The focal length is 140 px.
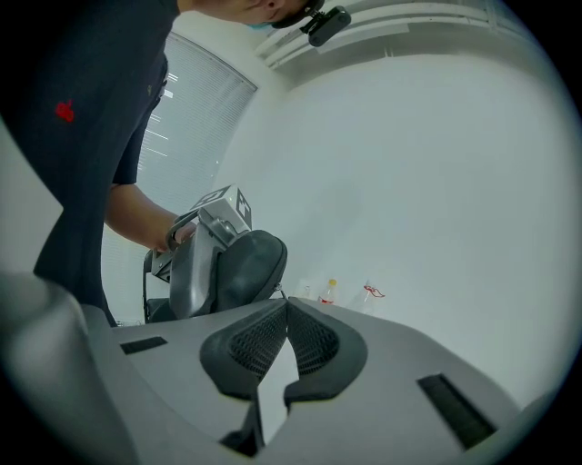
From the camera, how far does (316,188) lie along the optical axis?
692mm

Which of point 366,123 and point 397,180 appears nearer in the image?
point 397,180

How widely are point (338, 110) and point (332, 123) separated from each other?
136mm

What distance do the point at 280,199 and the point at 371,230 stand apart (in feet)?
1.80

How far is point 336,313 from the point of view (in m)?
0.07

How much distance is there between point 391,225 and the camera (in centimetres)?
44.7

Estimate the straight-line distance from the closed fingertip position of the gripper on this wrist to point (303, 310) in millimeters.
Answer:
29

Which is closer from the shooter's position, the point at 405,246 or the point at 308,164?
the point at 405,246

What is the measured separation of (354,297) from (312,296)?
0.19 meters

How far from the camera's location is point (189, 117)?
0.74m

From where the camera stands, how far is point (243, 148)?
1064 millimetres

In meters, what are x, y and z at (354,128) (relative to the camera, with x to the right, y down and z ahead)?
(0.356, -0.565, 0.618)

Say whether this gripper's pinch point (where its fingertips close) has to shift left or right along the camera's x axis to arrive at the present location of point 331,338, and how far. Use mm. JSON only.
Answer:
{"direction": "right", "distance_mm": 28}

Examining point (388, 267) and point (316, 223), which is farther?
point (316, 223)

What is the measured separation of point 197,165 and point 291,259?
1.01 meters

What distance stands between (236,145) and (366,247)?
48.07 inches

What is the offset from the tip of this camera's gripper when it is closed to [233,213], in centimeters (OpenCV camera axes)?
(-6.6, -7.4, 6.1)

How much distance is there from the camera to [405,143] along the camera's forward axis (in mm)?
442

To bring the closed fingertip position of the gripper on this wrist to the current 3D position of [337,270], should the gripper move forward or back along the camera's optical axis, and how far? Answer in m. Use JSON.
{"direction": "forward", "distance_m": 0.436}

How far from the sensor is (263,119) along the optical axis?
3.796 feet

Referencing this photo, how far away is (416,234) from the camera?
0.38m

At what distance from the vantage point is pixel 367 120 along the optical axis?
1.875 feet

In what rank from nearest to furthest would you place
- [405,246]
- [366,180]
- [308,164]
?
[405,246], [366,180], [308,164]

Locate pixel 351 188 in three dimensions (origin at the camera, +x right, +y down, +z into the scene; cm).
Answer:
(27.8, -18.8, 57.6)

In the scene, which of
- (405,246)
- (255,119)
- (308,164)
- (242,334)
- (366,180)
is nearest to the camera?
(242,334)

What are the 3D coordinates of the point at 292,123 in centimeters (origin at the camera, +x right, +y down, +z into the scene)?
(1.9, -87.4, 96.2)
